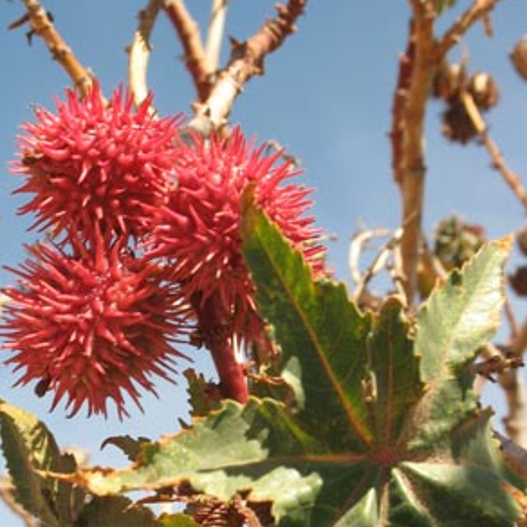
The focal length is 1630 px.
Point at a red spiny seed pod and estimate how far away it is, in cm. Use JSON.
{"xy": [219, 226], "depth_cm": 24.3}
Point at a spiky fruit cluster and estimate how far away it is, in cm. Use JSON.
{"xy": [134, 248], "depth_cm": 25.8}
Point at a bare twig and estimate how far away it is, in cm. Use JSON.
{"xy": [147, 31], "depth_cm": 36.1}
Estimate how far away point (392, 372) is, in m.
0.219
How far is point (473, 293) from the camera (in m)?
0.226
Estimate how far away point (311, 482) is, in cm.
21.6
